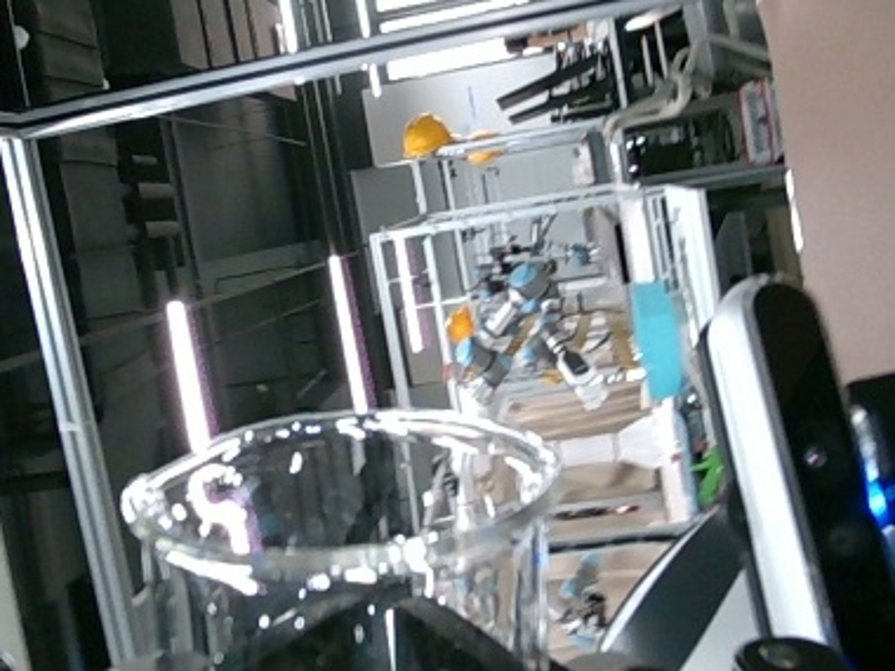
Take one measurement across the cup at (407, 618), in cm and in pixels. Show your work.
Real size ≈ 4.4 cm
Opposite edges: (158, 618), (547, 618)
Size in pixels = 547 - 158 = 389 px
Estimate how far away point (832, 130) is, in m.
1.068
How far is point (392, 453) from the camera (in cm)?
13.1
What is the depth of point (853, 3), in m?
0.929
